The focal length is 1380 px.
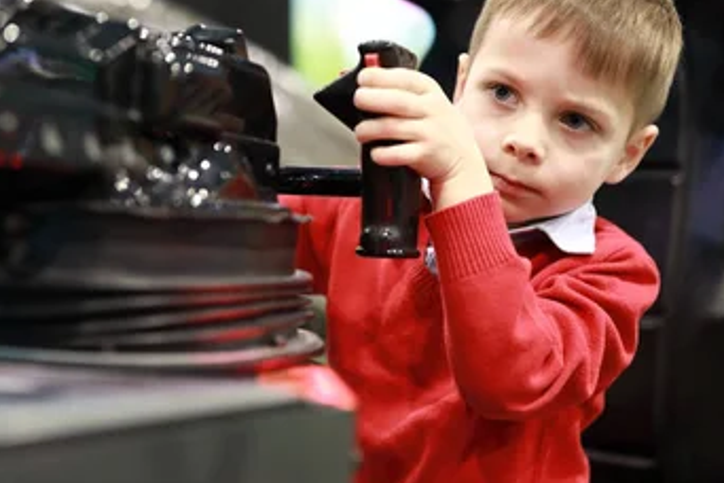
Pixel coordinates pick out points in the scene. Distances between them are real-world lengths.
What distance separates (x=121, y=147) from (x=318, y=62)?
4.73m

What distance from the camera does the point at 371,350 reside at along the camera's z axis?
37.9 inches

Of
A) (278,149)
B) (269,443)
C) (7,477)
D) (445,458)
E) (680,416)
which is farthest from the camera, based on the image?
(680,416)

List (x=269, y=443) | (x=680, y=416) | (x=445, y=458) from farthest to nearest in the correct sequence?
(x=680, y=416) > (x=445, y=458) > (x=269, y=443)

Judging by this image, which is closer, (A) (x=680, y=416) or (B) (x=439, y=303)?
(B) (x=439, y=303)

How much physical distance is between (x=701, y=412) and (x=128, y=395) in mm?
807

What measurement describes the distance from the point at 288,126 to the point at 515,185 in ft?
0.52

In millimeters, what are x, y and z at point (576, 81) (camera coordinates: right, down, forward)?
(140, -104, 903)

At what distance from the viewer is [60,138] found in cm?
55

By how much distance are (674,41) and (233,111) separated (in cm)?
46

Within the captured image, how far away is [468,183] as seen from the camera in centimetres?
75

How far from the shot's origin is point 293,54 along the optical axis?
4906 mm

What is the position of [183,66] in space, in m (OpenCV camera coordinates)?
(-0.08, -0.07, 0.58)

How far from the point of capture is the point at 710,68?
122 centimetres

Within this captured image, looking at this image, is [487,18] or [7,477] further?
[487,18]

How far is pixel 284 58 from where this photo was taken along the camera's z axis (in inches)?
187

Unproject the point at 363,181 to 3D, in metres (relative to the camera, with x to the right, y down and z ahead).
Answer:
(0.00, -0.03, 0.70)

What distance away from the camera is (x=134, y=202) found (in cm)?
57

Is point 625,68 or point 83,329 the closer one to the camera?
point 83,329

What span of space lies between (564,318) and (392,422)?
0.15 meters

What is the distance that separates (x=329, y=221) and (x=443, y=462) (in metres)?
0.21

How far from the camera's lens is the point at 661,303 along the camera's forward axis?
4.06 feet

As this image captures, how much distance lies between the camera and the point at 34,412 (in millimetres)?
465
